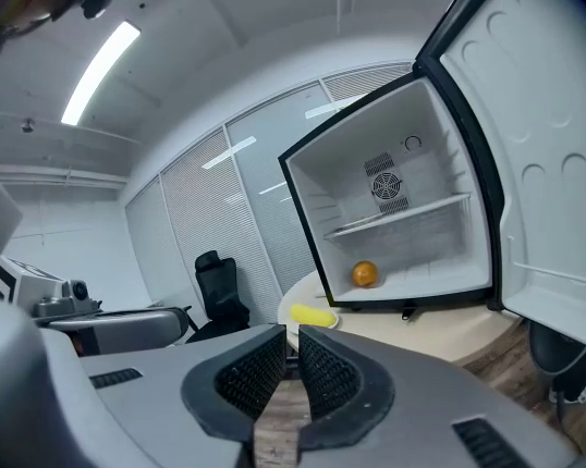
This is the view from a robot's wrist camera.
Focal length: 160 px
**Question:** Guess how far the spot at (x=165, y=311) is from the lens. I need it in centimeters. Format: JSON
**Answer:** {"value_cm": 9}

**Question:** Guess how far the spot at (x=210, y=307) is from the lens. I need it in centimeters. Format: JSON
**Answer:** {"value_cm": 146}

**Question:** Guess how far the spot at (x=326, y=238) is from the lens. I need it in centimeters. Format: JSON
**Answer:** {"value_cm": 45}

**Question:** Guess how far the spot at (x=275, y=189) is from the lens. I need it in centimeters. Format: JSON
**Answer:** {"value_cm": 148}

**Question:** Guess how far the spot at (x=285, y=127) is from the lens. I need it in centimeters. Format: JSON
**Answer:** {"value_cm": 143}

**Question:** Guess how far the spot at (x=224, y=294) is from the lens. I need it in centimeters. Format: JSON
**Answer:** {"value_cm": 145}

